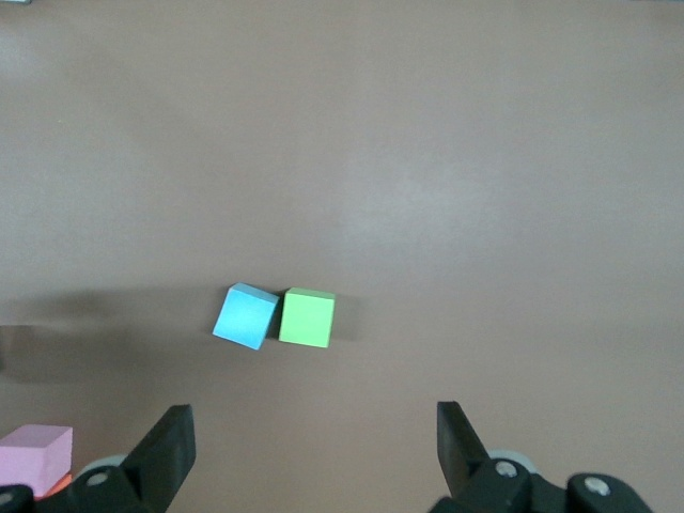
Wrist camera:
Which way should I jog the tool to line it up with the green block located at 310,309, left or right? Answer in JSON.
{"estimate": "left"}
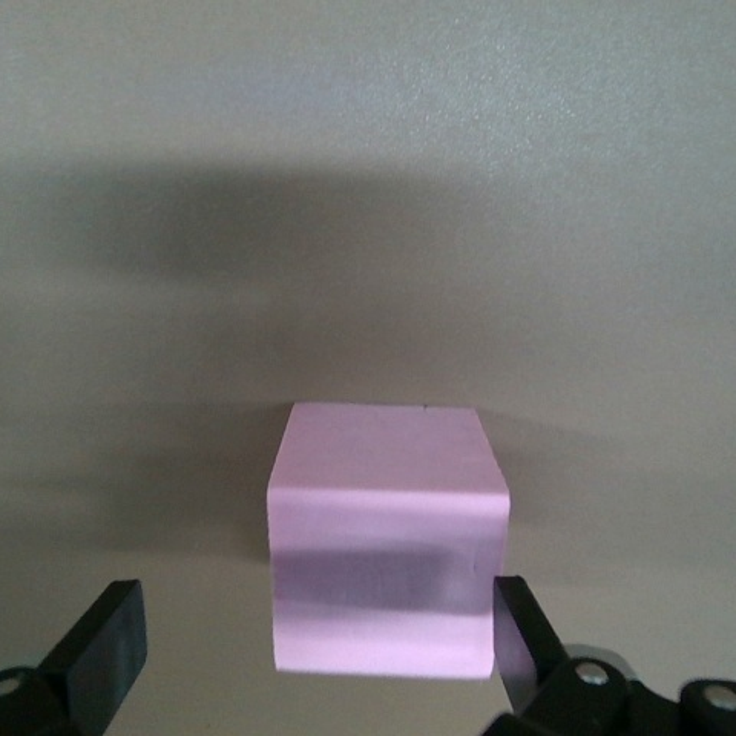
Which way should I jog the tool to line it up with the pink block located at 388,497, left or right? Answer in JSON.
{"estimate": "right"}
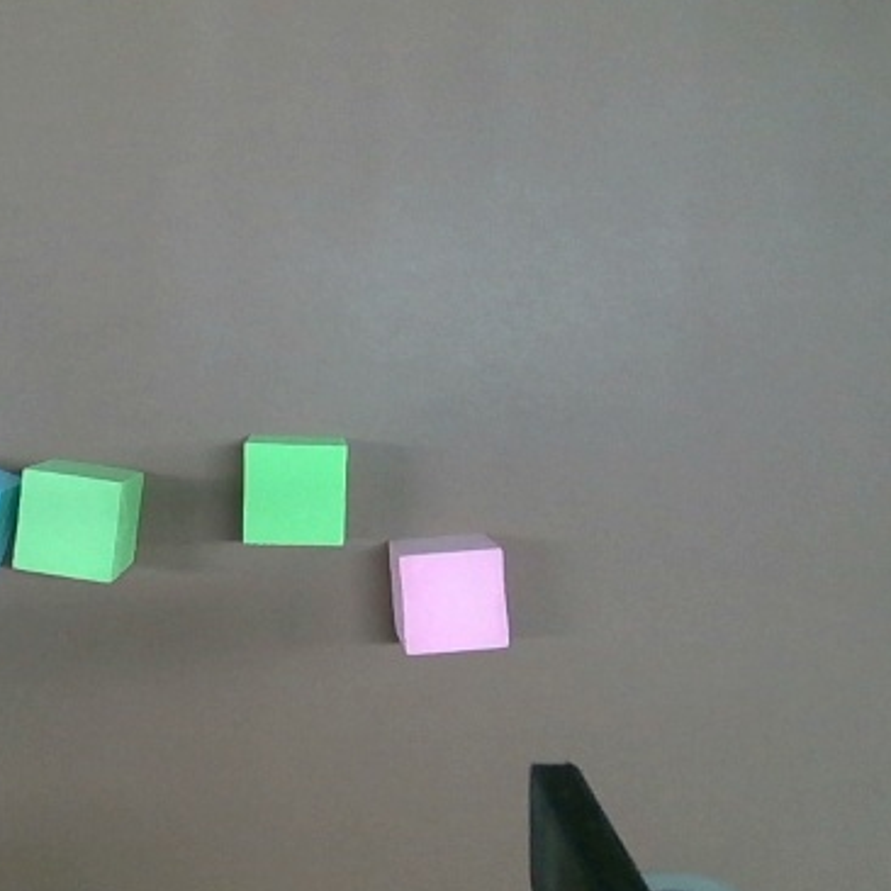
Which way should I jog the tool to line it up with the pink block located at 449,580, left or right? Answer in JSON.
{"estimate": "right"}
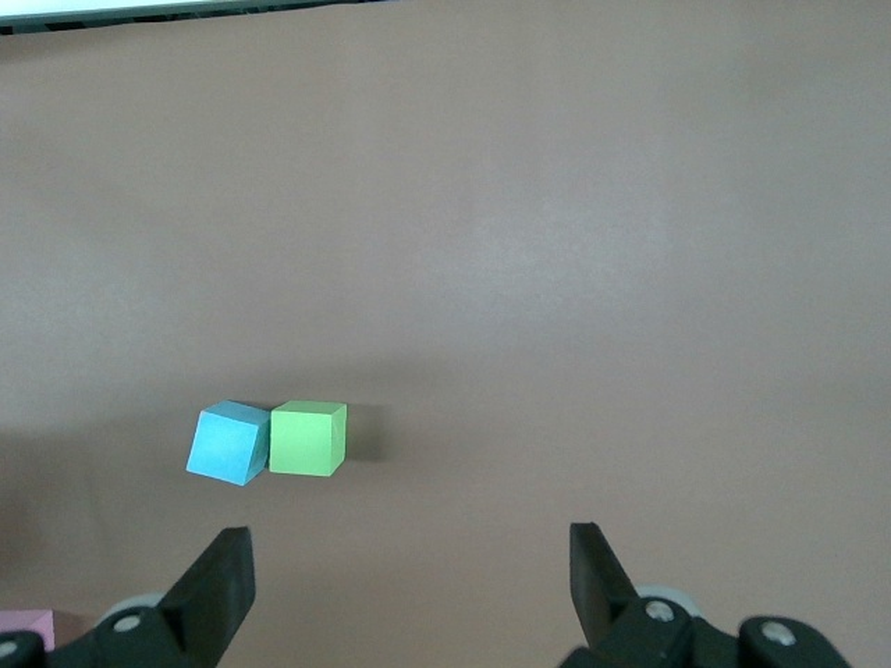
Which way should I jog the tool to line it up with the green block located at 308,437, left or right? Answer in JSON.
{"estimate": "left"}
